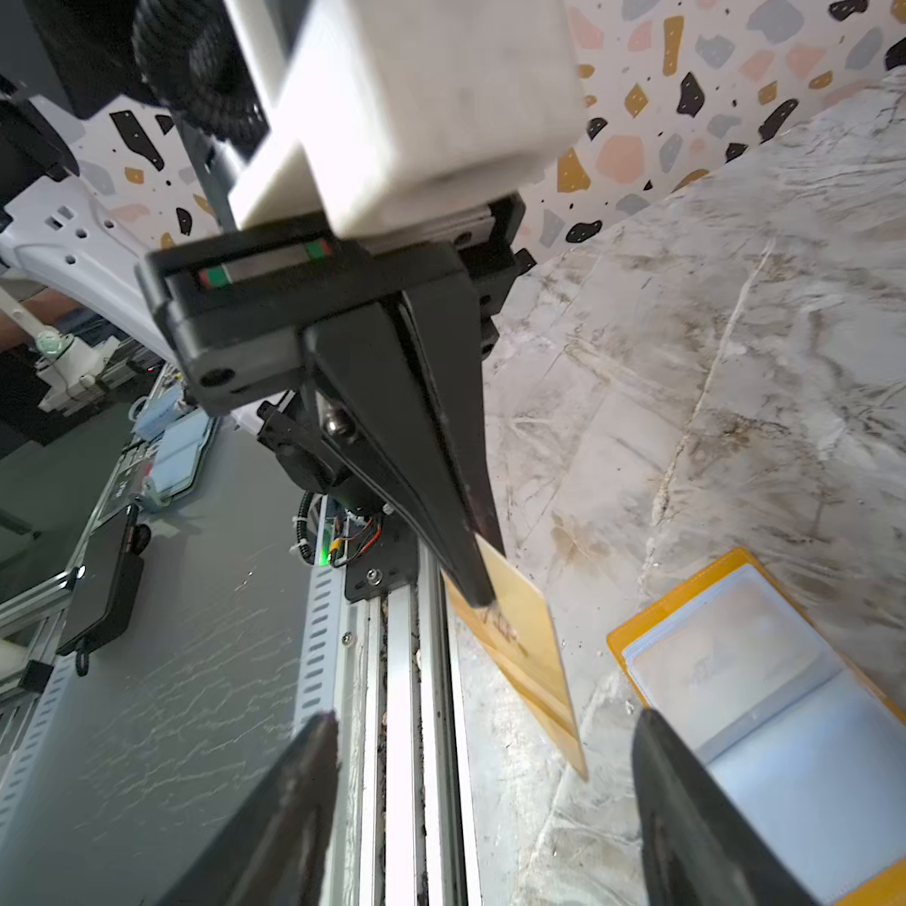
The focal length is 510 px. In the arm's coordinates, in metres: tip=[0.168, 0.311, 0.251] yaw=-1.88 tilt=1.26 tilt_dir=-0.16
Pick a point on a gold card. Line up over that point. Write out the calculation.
Gold card: pixel (527, 658)
Going straight down, the gripper lands at: (678, 875)
Error right in the image ≈ -0.002 m
Error up in the image ≈ 0.027 m
Image right, in the arm's axes = (cos(yaw), sin(yaw)) = (cos(-1.88), sin(-1.88)) = (-0.304, -0.953)
Image up, in the arm's axes = (-sin(yaw), cos(yaw)) = (0.953, -0.304)
Move = error right × image right + error up × image up = -0.002 × (-0.304, -0.953) + 0.027 × (0.953, -0.304) = (0.026, -0.006) m
Target = tip + move = (0.168, 0.311) + (0.026, -0.006) = (0.194, 0.305) m
Length of the move = √(0.026² + (-0.006)²) = 0.027 m
Already lined up (within 0.02 m)? 0.027 ≥ 0.02, so no
